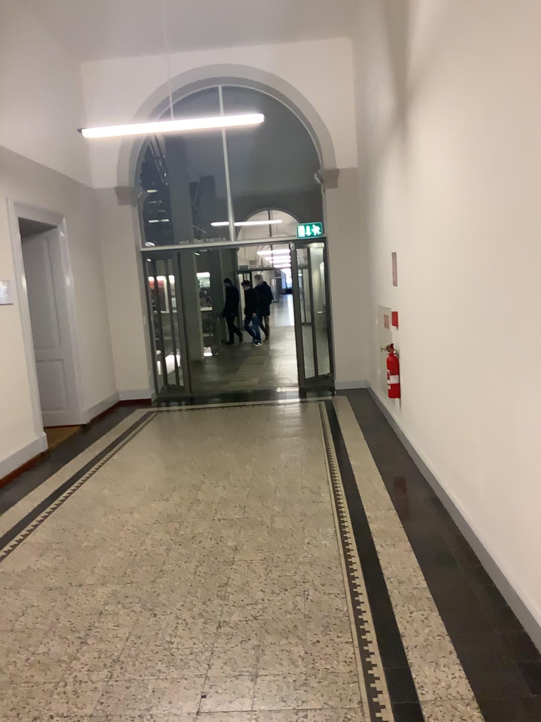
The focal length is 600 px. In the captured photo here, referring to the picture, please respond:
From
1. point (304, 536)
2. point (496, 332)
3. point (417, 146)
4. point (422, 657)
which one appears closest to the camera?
point (422, 657)

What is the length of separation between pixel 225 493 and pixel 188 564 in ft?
3.73

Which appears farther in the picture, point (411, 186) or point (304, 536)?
point (411, 186)

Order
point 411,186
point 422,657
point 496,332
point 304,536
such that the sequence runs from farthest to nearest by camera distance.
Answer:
point 411,186 → point 304,536 → point 496,332 → point 422,657

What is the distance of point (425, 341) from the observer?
4270 mm

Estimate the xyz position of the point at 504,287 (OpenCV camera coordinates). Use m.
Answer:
(1.00, -0.28, 2.54)

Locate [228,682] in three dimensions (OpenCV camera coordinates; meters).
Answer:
(-0.16, 1.29, 2.35)

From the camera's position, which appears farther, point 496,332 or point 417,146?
point 417,146

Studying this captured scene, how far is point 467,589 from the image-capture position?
2.85 metres

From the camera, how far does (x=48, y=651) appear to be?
2629 millimetres

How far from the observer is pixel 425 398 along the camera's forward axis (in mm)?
4344

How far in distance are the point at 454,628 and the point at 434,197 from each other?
2453 mm

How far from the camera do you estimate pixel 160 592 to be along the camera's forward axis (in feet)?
10.1

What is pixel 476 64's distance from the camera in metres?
2.71

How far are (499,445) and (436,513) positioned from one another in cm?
118

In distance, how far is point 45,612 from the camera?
2.95 metres

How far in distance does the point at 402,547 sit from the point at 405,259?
2.43 metres

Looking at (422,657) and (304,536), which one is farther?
(304,536)

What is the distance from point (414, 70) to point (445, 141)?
104cm

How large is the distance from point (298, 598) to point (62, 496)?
7.95 ft

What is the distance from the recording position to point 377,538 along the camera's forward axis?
138 inches

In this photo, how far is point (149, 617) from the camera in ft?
9.31

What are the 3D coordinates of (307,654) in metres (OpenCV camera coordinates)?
(0.16, 1.25, 2.47)
